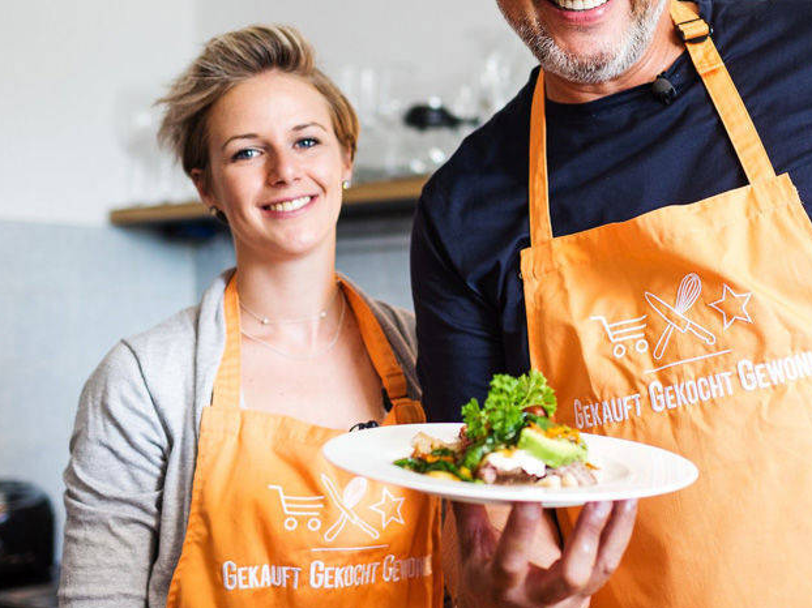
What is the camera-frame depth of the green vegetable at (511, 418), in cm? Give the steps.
Opposite edges: (462, 462), (553, 391)
Actual size across the line of sight: about 10.2 cm
Size in the image = sqrt((553 - 462)^2 + (462 - 391)^2) = 115 px
Focal length: about 1190 px
Distance = focal length * actual size / size in the image = 1190 * 10.2 / 115 = 105.5 cm
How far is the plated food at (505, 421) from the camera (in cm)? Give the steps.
Opposite edges: (393, 463), (591, 465)
Actual size across the line of sight: about 17.2 cm
Size in the image = sqrt((591 - 393)^2 + (465 - 463)^2) = 198 px
Distance = focal length * actual size / size in the image = 1190 * 17.2 / 198 = 103.4 cm
